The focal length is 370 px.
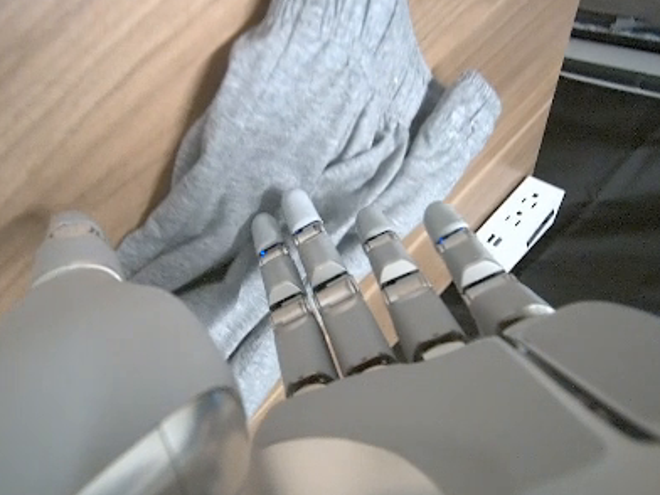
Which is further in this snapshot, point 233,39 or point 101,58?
point 233,39

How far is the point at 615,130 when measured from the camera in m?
0.58

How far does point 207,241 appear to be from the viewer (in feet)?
0.60

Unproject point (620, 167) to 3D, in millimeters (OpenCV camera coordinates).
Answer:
(366, -91, 563)

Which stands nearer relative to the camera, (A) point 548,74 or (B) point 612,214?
(A) point 548,74

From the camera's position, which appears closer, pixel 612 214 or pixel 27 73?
pixel 27 73

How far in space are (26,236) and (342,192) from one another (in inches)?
6.19

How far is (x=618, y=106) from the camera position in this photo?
59.7cm

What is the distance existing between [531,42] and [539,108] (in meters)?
0.11

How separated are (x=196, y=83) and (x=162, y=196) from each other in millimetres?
50

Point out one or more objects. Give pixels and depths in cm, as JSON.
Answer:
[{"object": "grey fabric", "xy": [302, 115], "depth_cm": 17.2}]

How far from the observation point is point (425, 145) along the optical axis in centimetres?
24.7

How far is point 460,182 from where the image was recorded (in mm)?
408

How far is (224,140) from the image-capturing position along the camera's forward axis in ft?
0.51

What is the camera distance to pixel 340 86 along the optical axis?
0.18 metres

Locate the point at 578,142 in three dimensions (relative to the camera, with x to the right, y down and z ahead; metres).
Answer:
(0.332, -0.129, 0.591)

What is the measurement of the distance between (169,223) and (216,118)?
5.1cm

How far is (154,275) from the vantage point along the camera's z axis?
0.572ft
